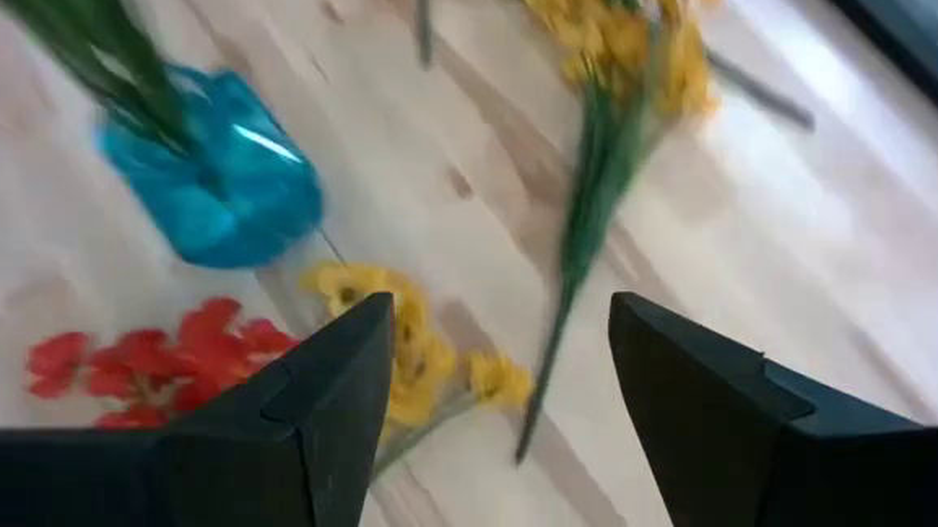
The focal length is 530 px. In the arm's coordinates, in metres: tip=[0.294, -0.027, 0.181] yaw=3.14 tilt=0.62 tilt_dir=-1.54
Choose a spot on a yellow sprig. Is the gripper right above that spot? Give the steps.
Yellow sprig: at (412, 350)
Spot straight below the gripper: (492, 350)
Gap right in the picture ~ -0.041 m
Gap up in the picture ~ 0.000 m
Picture right, in the arm's axes = (cos(yaw), sin(yaw)) = (cos(3.14), sin(3.14)) = (-1.000, 0.002)
Picture up, in the arm's axes = (-sin(yaw), cos(yaw)) = (-0.002, -1.000)
Move = gap right * picture right + gap up * picture up = -0.041 * (-1.000, 0.002) + 0.000 * (-0.002, -1.000) = (0.041, 0.000) m
New position = tip + move = (0.294, -0.027) + (0.041, 0.000) = (0.335, -0.027) m
Distance to move = sqrt(0.041**2 + 0.000**2) = 0.041 m
Lined up (within 0.02 m)? 0.041 >= 0.02, so no
